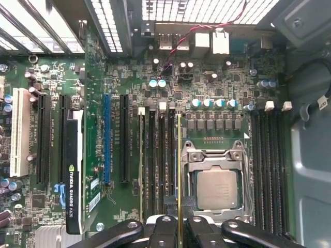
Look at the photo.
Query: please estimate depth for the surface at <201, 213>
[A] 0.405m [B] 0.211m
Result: [B] 0.211m
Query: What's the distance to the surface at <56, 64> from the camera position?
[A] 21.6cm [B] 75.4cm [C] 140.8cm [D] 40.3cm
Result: [A] 21.6cm
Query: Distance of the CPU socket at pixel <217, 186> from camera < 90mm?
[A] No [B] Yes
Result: [A] No
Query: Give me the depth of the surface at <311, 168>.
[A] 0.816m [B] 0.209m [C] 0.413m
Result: [B] 0.209m
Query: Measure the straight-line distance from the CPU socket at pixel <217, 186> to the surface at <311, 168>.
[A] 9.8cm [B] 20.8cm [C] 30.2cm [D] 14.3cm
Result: [A] 9.8cm
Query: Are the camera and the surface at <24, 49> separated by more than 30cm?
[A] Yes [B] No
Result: [B] No
